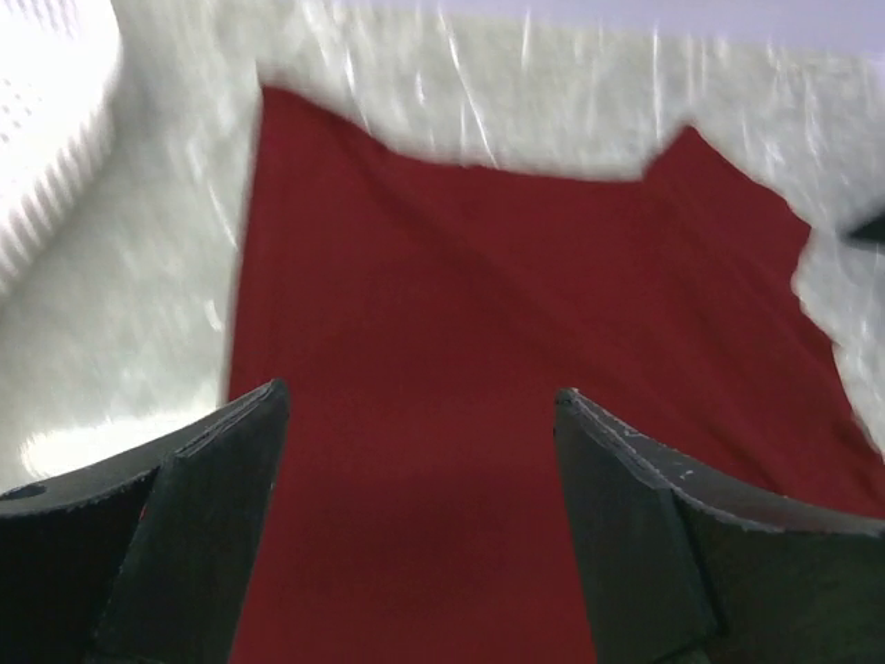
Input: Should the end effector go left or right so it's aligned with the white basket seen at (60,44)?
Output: left
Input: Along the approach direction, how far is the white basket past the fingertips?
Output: 288 millimetres
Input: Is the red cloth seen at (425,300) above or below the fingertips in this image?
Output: above
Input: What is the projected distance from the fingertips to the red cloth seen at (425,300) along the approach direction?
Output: 202 millimetres
